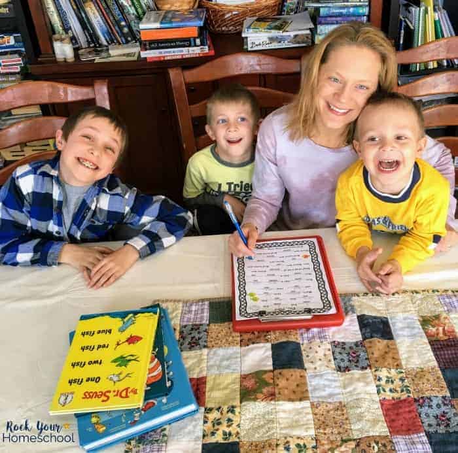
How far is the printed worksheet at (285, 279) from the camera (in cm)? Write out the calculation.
Edges: (233, 282), (329, 283)
Physical span ~ 20.3 cm
Apparent span = sqrt((329 - 233)**2 + (283 - 282)**2) = 96 px
Focal length ~ 450 px
Distance from the camera = focal length * physical span / apparent span = 450 * 20.3 / 96 = 95.2 cm
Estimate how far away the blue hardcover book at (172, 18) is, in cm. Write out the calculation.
Edges: (140, 21), (205, 18)
Physical span ~ 28.3 cm
Apparent span = sqrt((205 - 140)**2 + (21 - 18)**2) = 65 px
Distance from the camera = focal length * physical span / apparent span = 450 * 28.3 / 65 = 195.9 cm
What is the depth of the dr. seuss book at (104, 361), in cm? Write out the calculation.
Edges: (50, 413), (158, 308)
Physical span ~ 25.9 cm
Apparent span = sqrt((158 - 50)**2 + (413 - 308)**2) = 151 px
Distance from the camera = focal length * physical span / apparent span = 450 * 25.9 / 151 = 77.2 cm
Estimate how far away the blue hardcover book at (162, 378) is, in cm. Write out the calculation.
Edges: (75, 416), (189, 378)
Physical span ~ 18.6 cm
Apparent span = sqrt((189 - 75)**2 + (416 - 378)**2) = 120 px
Distance from the camera = focal length * physical span / apparent span = 450 * 18.6 / 120 = 69.8 cm
